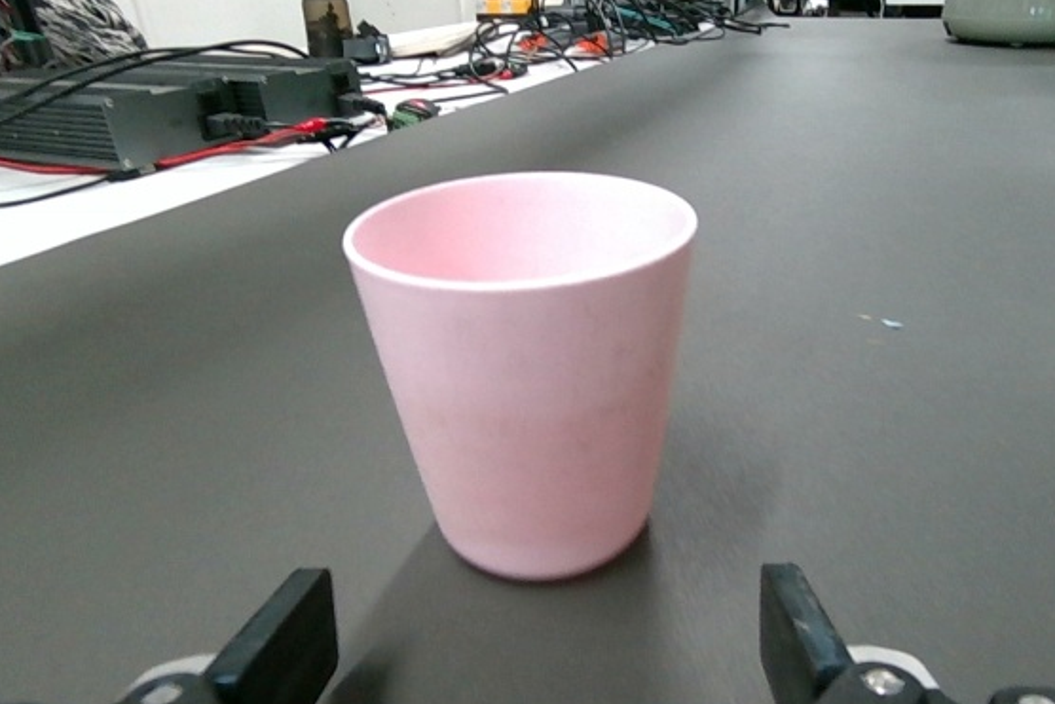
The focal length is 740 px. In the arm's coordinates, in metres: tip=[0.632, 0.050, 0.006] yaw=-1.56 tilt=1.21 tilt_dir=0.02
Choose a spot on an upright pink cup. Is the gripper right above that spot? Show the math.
Upright pink cup: pixel (524, 370)
Spot straight below the gripper: (551, 616)
Offset right in the image ≈ 0.000 m
Offset up in the image ≈ 0.000 m
Image right, in the arm's axes = (cos(yaw), sin(yaw)) = (cos(-1.56), sin(-1.56)) = (0.011, -1.000)
Image up, in the arm's axes = (-sin(yaw), cos(yaw)) = (1.000, 0.011)
Move = offset right × image right + offset up × image up = 0.000 × (0.011, -1.000) + 0.000 × (1.000, 0.011) = (0.000, 0.000) m
New position = tip + move = (0.632, 0.050) + (0.000, 0.000) = (0.632, 0.050) m
Distance to move = √(0.000² + 0.000²) = 0.000 m
Lined up (within 0.02 m)? 0.000 < 0.02, so yes
